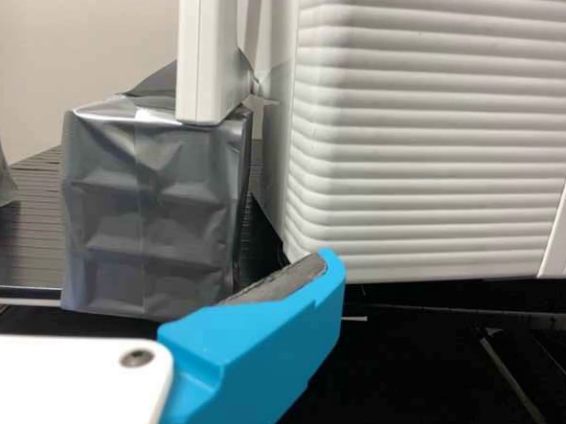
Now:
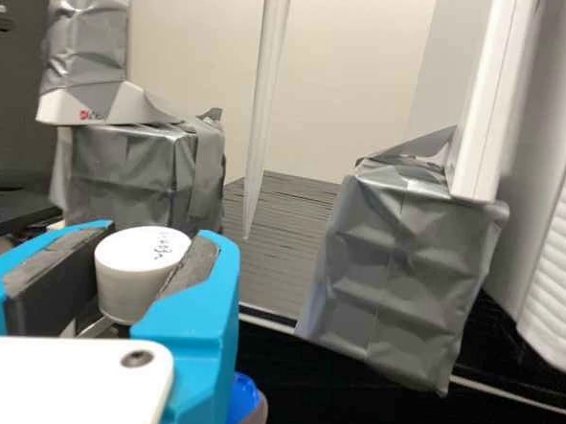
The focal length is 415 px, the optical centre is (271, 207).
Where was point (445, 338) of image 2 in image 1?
[215, 275]
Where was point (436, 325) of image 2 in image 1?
[203, 265]
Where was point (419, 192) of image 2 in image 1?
[150, 122]
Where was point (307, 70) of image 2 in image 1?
[122, 13]
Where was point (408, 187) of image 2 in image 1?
[137, 117]
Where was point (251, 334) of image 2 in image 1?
[31, 318]
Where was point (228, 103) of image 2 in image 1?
[37, 59]
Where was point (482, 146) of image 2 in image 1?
[196, 60]
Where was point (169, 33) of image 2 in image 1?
out of view
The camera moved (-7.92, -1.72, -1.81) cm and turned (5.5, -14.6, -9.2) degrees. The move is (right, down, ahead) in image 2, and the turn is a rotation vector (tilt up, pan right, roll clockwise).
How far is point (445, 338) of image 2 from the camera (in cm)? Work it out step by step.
Match in image 1: (215, 275)
Lens distortion: small
With the camera's turn undone = (215, 275) rotated by (-5.5, 14.6, 9.2) degrees = (307, 315)
Shift in x = 307 - 445 = -138 px
Pixels from centre = 307 - 271 = 36 px
Depth = (focal length * move right - pixels from centre * move ahead) / shift = (415 * (-7.92) - 36 * (-1.81)) / (-138) = (-3286.8 - (-65.16)) / (-138) = -3221.64 / (-138) = 23.3 cm
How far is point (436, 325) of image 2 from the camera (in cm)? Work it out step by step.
Match in image 1: (203, 265)
Lens distortion: small
With the camera's turn undone = (203, 265) rotated by (-5.5, 14.6, 9.2) degrees = (297, 302)
Shift in x = 297 - 436 = -139 px
Pixels from centre = 297 - 271 = 26 px
Depth = (focal length * move right - pixels from centre * move ahead) / shift = (415 * (-7.92) - 26 * (-1.81)) / (-139) = (-3286.8 - (-47.06)) / (-139) = -3239.74 / (-139) = 23.3 cm
